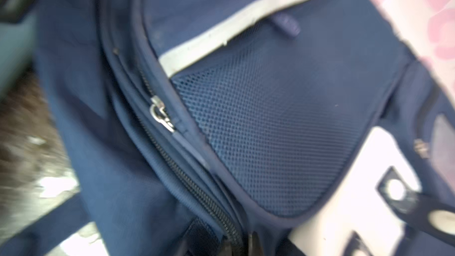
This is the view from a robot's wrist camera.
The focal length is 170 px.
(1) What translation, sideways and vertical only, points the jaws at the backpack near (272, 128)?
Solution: right 1.8 cm, up 4.9 cm
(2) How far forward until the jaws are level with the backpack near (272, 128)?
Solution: 2.1 cm
